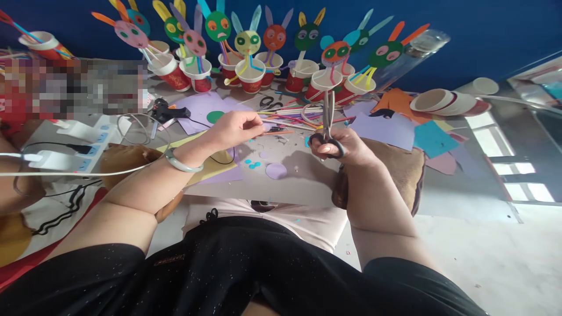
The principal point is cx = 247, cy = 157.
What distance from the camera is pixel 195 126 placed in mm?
371

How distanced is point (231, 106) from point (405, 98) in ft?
1.801

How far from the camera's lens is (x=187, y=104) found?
38.6 centimetres

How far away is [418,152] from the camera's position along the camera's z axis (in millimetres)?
330

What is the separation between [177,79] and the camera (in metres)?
0.358

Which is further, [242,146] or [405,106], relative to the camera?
[405,106]

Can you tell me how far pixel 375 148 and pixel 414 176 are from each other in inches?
4.28

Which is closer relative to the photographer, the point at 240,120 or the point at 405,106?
the point at 240,120

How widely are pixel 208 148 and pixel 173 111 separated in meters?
0.245

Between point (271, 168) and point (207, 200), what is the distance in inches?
11.04

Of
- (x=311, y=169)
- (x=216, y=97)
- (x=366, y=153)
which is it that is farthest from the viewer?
(x=216, y=97)

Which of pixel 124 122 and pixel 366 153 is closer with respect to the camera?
pixel 366 153

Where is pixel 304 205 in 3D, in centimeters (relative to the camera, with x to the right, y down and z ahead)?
(19.8, 22.2, 48.7)

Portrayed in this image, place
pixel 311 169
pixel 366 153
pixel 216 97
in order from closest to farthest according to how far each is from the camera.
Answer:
pixel 366 153, pixel 311 169, pixel 216 97

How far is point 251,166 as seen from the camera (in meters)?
0.338

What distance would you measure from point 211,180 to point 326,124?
0.261 meters

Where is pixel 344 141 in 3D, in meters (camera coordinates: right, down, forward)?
(0.153, -0.033, 0.220)

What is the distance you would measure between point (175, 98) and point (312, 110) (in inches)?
15.64

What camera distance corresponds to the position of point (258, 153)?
0.350 metres

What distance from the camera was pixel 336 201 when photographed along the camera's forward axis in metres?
0.311

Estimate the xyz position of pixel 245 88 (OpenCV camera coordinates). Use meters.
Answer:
(-0.004, -0.261, 0.396)

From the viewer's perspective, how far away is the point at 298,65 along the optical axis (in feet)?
1.249

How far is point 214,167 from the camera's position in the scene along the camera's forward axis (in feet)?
1.074
